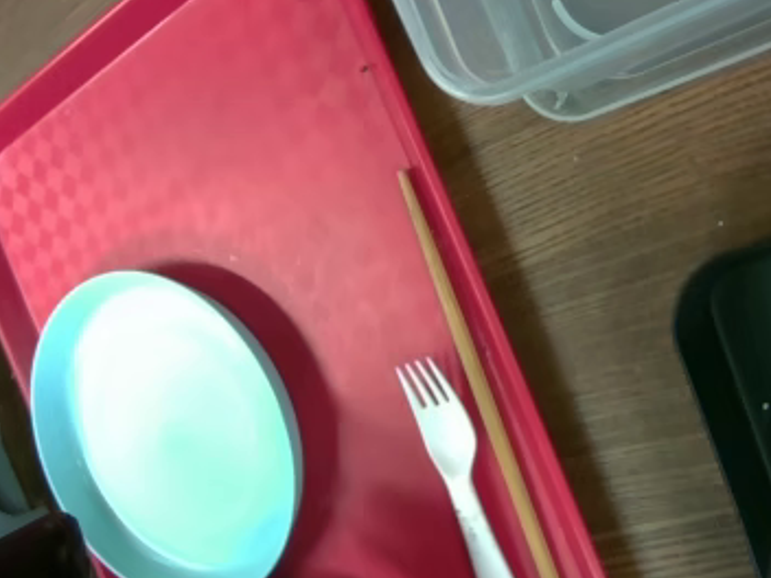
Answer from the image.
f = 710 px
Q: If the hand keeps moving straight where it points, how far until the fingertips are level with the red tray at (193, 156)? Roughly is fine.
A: The approach-axis offset between the TCP and the red tray is 279 mm.
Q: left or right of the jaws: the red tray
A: Relative to the end effector, the red tray falls on the left.
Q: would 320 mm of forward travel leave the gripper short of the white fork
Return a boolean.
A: false
